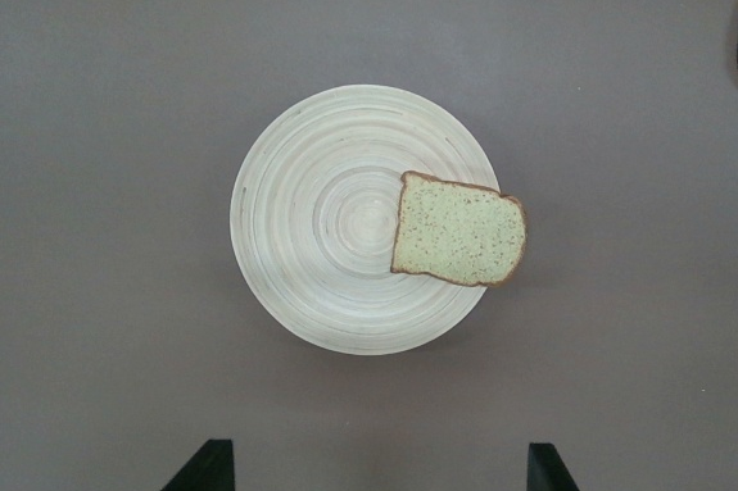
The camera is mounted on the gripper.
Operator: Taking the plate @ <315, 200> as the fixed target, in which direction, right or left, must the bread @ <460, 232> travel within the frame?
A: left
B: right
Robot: A
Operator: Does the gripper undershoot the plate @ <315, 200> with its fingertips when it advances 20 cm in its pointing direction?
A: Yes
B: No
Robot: A
